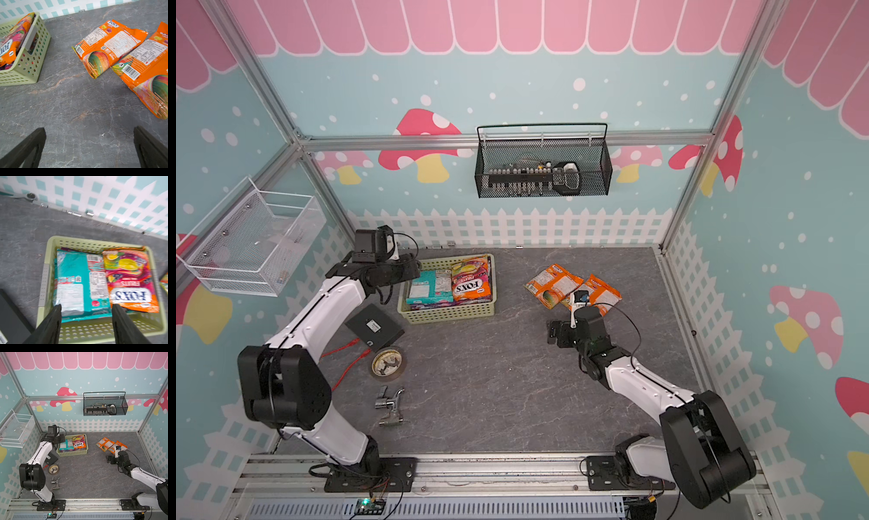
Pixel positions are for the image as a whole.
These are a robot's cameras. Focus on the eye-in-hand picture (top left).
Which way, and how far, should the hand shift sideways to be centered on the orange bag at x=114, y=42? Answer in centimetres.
Right 6.4cm
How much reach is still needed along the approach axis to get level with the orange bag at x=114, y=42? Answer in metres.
0.207m
